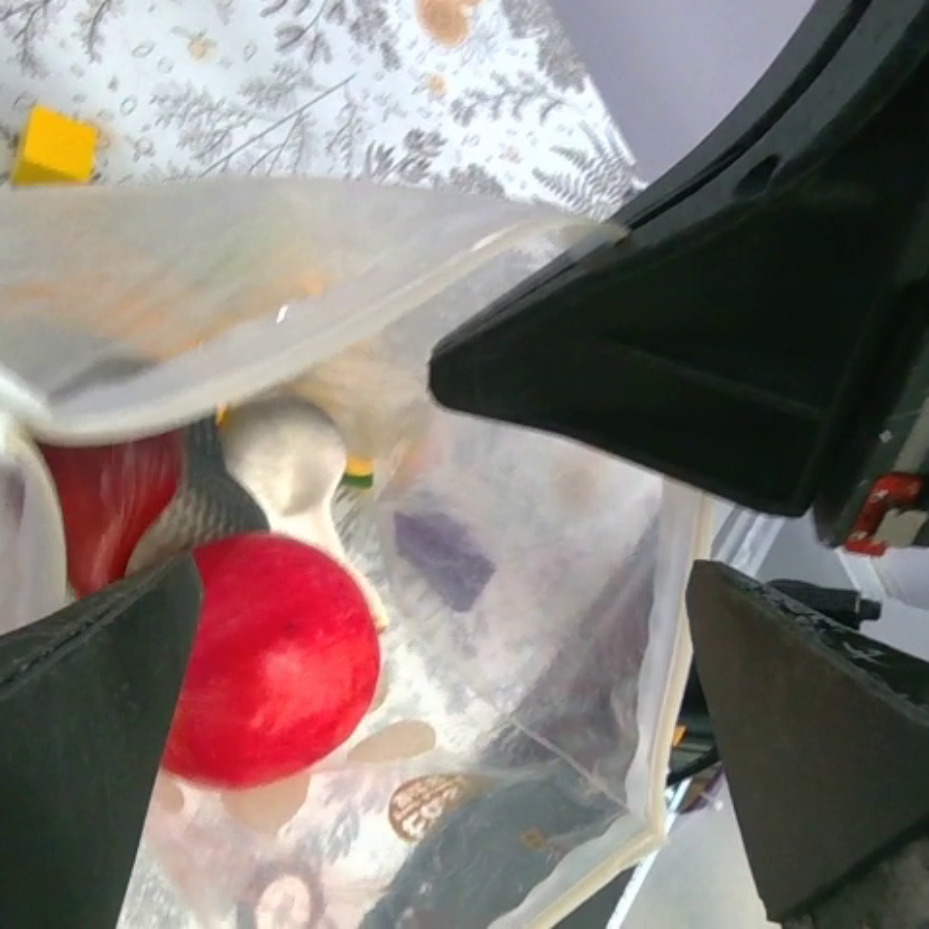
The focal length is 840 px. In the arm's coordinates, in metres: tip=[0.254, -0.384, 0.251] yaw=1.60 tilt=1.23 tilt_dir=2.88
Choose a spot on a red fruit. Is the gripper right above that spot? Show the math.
Red fruit: pixel (285, 657)
Going straight down, the gripper lands at: (219, 614)
Offset right in the image: about 0.015 m
Offset up in the image: about -0.011 m
Image right, in the arm's axes = (cos(yaw), sin(yaw)) = (cos(1.60), sin(1.60)) = (-0.029, 1.000)
Image up, in the arm's axes = (-sin(yaw), cos(yaw)) = (-1.000, -0.029)
Move = offset right * image right + offset up * image up = 0.015 * (-0.029, 1.000) + (-0.011) * (-1.000, -0.029) = (0.011, 0.015) m
New position = tip + move = (0.254, -0.384) + (0.011, 0.015) = (0.265, -0.369) m
Distance to move = sqrt(0.011^2 + 0.015^2) = 0.019 m
Lined up (within 0.02 m)? 0.019 < 0.02, so yes
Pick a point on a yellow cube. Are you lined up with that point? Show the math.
Yellow cube: pixel (57, 146)
Going straight down, the gripper lands at: (219, 614)
Offset right in the image: about -0.036 m
Offset up in the image: about 0.192 m
Image right, in the arm's axes = (cos(yaw), sin(yaw)) = (cos(1.60), sin(1.60)) = (-0.029, 1.000)
Image up, in the arm's axes = (-sin(yaw), cos(yaw)) = (-1.000, -0.029)
Move = offset right * image right + offset up * image up = -0.036 * (-0.029, 1.000) + 0.192 * (-1.000, -0.029) = (-0.191, -0.042) m
New position = tip + move = (0.254, -0.384) + (-0.191, -0.042) = (0.063, -0.426) m
Distance to move = sqrt((-0.191)^2 + (-0.042)^2) = 0.196 m
Lined up (within 0.02 m)? 0.196 >= 0.02, so no
